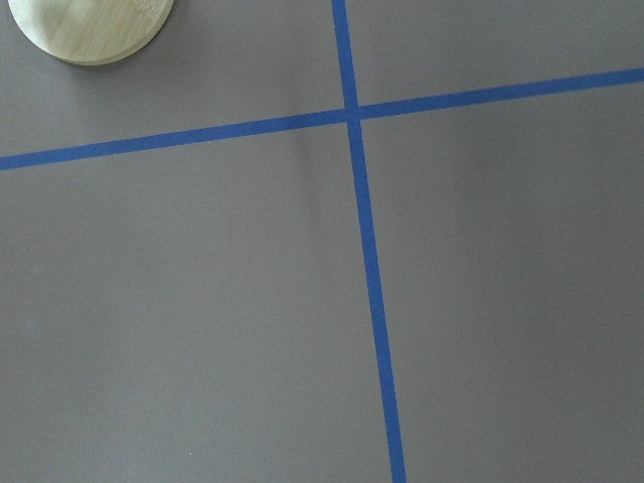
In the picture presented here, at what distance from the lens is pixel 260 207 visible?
0.34 metres

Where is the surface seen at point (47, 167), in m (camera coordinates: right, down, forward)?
(-0.206, -0.058, 0.351)

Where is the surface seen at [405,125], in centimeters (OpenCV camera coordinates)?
(5.9, -8.6, 33.7)

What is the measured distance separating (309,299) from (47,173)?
0.22 meters

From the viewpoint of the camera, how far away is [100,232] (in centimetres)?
35.0

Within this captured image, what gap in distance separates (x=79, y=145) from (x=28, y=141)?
0.04 meters

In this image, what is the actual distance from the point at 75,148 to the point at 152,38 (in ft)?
0.33

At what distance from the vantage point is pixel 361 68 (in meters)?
0.34

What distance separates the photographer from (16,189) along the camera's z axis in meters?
0.35

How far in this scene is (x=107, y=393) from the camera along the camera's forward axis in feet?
1.15

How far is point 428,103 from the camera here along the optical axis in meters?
0.34

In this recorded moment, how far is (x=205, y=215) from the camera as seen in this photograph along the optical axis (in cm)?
34.5

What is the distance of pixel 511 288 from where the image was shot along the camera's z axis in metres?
0.33

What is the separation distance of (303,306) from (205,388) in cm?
9.5

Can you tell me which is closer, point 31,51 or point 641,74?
point 641,74

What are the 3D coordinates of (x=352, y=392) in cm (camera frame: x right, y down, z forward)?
(2.2, 10.8, 34.0)

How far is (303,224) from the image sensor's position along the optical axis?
0.34 meters

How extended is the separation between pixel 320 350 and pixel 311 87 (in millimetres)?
192

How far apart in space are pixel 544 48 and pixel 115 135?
31.8 centimetres
